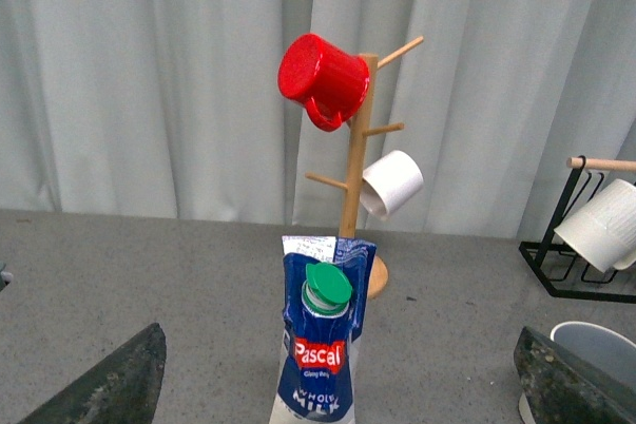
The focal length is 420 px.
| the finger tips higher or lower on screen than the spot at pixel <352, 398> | higher |
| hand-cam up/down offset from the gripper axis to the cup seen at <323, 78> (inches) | 0.7 up |
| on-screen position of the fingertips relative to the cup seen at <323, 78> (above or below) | below |
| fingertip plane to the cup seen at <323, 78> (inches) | 14.2 |
